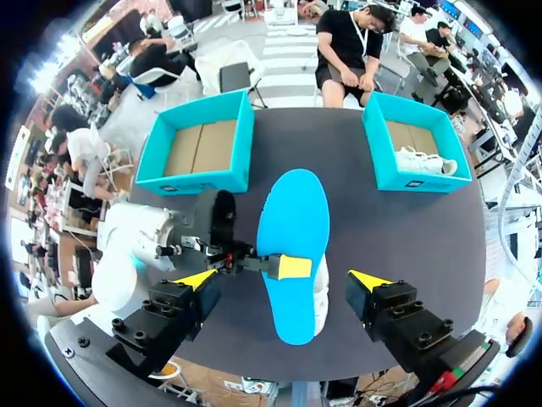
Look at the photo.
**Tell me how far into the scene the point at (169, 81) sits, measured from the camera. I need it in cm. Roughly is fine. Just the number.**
123

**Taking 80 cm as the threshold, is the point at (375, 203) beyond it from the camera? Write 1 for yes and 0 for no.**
0

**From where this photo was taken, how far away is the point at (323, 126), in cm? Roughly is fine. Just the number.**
57

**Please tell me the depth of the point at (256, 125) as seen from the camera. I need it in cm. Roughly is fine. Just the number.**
59

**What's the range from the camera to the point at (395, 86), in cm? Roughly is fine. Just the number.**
154

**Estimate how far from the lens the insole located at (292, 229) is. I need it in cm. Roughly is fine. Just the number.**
22

